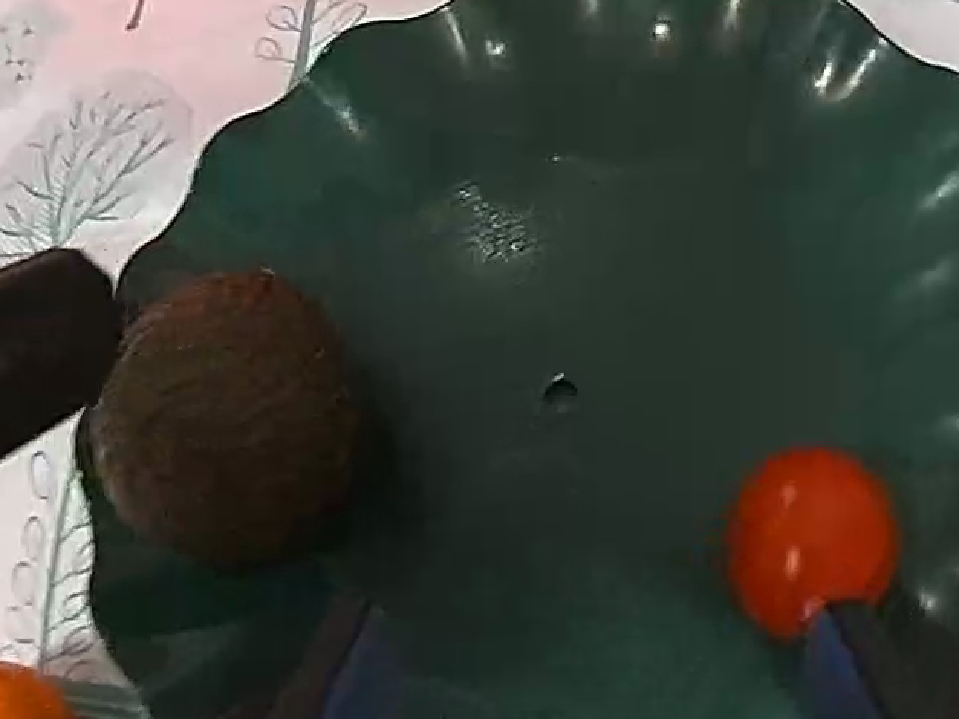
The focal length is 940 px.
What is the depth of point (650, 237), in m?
0.229
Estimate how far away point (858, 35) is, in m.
0.222
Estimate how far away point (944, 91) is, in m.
0.210
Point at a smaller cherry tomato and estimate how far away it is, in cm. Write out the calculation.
Pixel: (809, 525)
Opposite edges: (732, 572), (887, 497)
Apparent span = sqrt((887 - 732)^2 + (572 - 497)^2) = 172 px
Actual span ≈ 3.3 cm
Distance = focal length * actual span / apparent span = 940 * 3.3 / 172 = 18.0 cm
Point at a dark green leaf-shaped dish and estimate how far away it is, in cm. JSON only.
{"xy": [649, 228], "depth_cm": 23.0}
